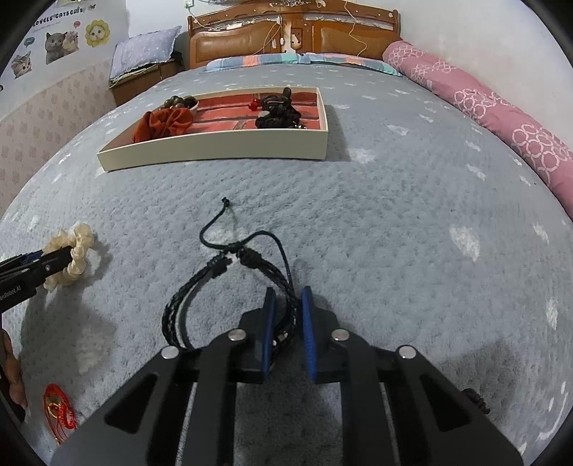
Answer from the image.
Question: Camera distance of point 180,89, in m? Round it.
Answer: 0.68 metres

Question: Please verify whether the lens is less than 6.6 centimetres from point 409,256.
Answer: nope

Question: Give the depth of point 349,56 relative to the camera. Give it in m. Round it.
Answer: 1.10 metres

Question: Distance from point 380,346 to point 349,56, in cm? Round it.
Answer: 167 centimetres

